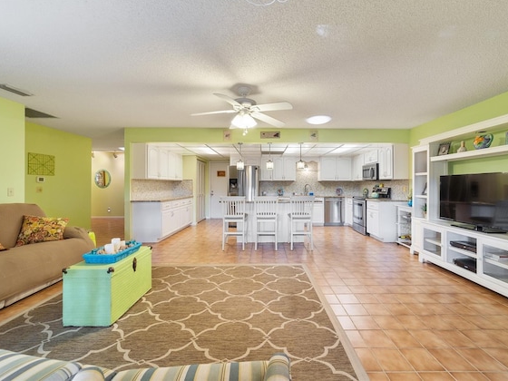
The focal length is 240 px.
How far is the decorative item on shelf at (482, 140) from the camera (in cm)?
311.5
